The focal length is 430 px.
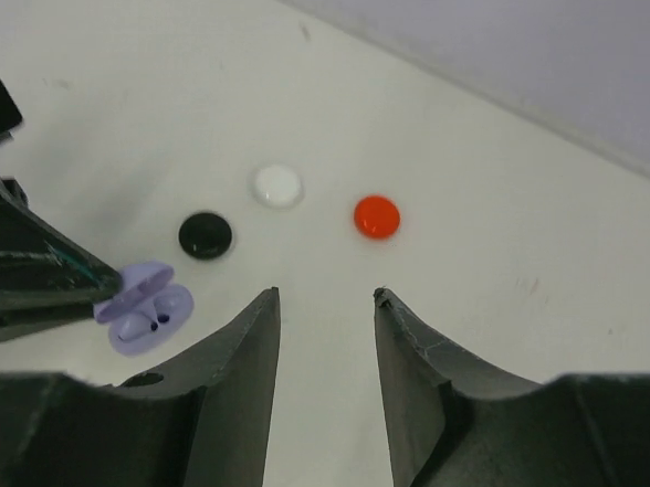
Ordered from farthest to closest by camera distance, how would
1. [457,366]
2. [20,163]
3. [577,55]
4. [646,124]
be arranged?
[646,124] > [577,55] > [20,163] > [457,366]

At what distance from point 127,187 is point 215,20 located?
26.3 centimetres

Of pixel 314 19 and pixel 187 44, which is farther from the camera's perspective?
pixel 314 19

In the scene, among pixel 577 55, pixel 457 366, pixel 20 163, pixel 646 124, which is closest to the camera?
pixel 457 366

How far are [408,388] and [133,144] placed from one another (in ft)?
1.46

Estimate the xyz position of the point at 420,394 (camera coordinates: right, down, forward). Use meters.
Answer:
(0.016, 0.026, 0.073)

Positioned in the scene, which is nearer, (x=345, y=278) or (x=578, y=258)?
(x=345, y=278)

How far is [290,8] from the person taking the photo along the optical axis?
58.4cm

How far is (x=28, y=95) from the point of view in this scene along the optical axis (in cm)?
45.3

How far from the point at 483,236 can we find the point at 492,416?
1.531 feet

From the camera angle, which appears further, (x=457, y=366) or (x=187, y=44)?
(x=187, y=44)

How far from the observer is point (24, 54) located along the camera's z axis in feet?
1.56

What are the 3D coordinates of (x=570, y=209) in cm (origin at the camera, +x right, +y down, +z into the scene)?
(30.4, -4.2, 52.5)

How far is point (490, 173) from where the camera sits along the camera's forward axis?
52.5 centimetres

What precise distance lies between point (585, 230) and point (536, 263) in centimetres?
9.2

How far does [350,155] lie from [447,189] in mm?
119

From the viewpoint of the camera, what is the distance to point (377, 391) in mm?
389

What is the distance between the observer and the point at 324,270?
0.43m

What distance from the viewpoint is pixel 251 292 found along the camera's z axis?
408mm

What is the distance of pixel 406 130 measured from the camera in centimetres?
52.8

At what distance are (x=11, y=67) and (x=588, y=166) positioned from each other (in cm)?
69.6

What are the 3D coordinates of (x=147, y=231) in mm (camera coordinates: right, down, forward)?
(-169, -12, 414)

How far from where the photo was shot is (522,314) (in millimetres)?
450
